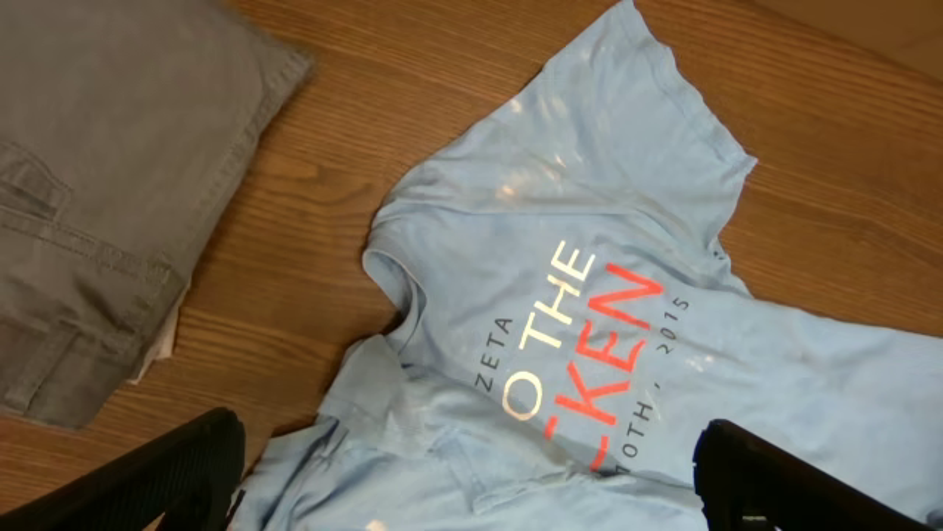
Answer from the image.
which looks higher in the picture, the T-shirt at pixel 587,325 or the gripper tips the T-shirt at pixel 587,325
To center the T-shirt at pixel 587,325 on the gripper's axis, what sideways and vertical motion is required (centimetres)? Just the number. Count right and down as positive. 9.2, 14.1
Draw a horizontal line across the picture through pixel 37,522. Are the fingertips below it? no
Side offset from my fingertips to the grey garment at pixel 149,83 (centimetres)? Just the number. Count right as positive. -18.1
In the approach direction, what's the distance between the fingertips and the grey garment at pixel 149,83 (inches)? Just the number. 8.3
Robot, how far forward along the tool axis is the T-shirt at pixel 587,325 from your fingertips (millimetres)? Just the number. 257
